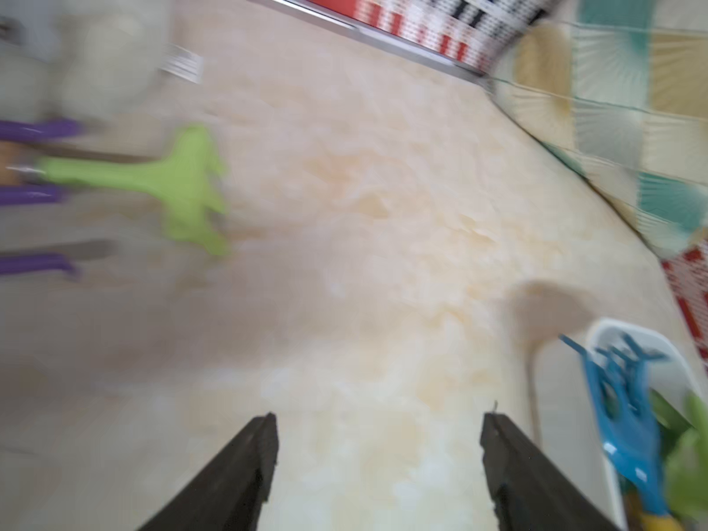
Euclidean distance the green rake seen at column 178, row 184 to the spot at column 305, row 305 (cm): 10.4
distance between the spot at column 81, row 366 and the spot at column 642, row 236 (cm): 66.4
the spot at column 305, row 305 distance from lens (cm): 21.9
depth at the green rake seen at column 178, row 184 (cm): 18.0
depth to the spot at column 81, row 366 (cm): 16.7
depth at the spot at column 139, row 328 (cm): 18.0
